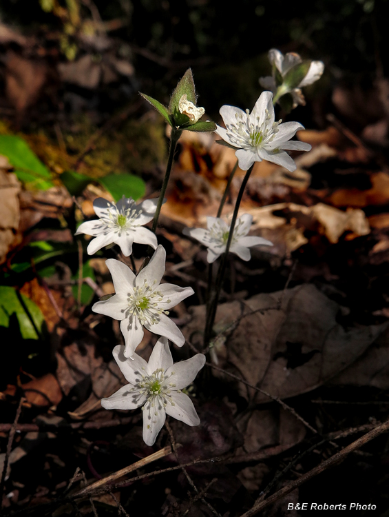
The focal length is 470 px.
**Question:** open gripper how much for the white hepatica flower seen at (142,301) (centimetres)? Format: JSON
**Answer:** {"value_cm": 2.5}

**Question:** Which one is closer to the lens, the thin twig seen at (124,471) or the dry brown leaf seen at (286,340), in this image? Format: JSON
**Answer:** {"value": "thin twig"}

**Question:** Compute the norm of the vector from the white hepatica flower seen at (142,301) to the dry stick seen at (265,393). Use centimetres. Format: JSON
**Answer:** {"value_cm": 4.0}

**Question:** How far is the dry stick seen at (265,393) from me, looking through this camera (centimetres)? Format: JSON
**Answer:** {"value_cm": 12.2}

**Question:** What depth does the camera see the white hepatica flower seen at (142,301) at (centimetres)? Format: JSON
**Answer:** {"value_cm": 11.8}

